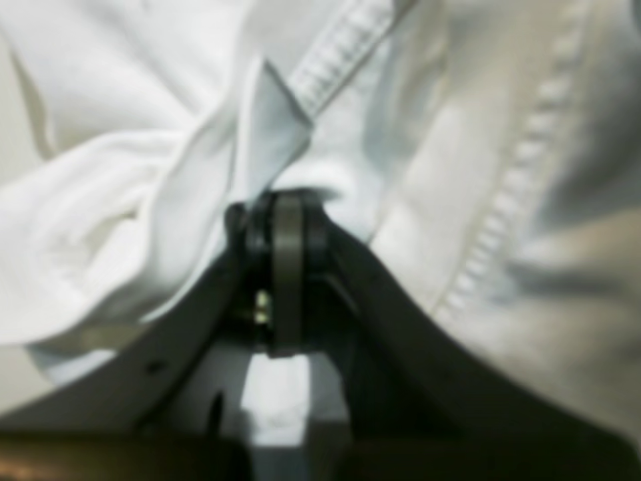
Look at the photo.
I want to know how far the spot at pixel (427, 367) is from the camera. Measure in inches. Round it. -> Looks like 3 in.
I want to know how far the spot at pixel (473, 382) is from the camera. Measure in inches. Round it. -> Looks like 3 in.
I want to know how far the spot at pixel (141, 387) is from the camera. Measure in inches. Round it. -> Looks like 3 in.
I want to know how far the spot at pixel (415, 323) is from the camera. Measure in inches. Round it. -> Looks like 4 in.
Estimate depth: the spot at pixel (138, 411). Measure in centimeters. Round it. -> The camera is 6 cm from the spot at pixel (138, 411).
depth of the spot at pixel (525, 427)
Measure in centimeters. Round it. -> Depth: 7 cm.
